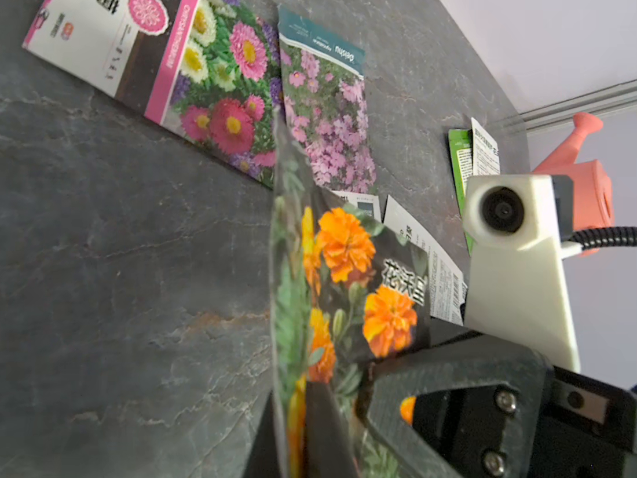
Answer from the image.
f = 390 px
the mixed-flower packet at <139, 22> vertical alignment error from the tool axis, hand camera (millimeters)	up 66
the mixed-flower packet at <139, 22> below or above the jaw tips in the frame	above
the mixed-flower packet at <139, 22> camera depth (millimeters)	218
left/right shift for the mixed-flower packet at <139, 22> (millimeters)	left 83
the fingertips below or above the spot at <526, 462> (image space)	above
